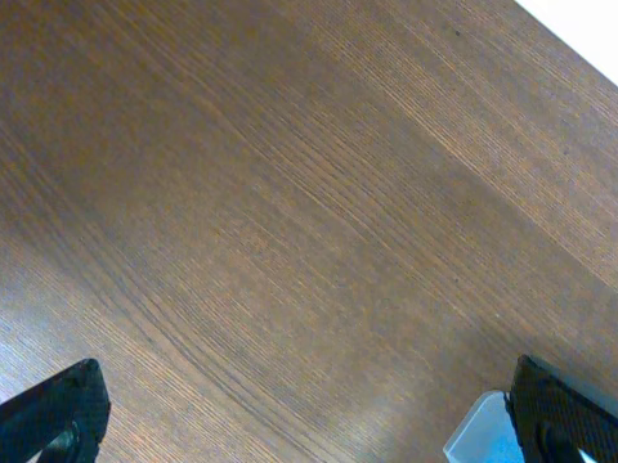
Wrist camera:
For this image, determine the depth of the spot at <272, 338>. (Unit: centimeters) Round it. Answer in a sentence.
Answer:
It's roughly 33 cm from the lens.
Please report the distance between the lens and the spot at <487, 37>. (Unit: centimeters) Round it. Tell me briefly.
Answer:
Somewhere near 36 cm.
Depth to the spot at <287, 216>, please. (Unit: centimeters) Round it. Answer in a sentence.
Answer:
The camera is 34 cm from the spot at <287, 216>.
